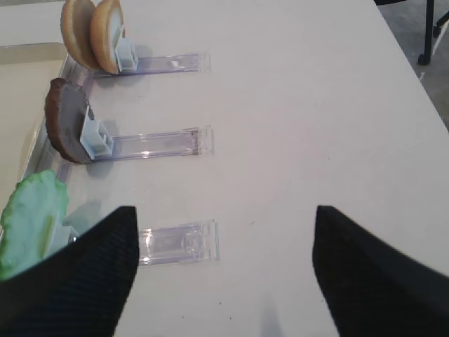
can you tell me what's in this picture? toy burger pieces, including buns, a patty and lettuce, are lined up by clear plastic strips on the left of a white table, with dark gripper fingers at the bottom.
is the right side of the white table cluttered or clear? clear
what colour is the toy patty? the toy patty is dark brown.
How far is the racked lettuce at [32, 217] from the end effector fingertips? roughly 20.5 centimetres
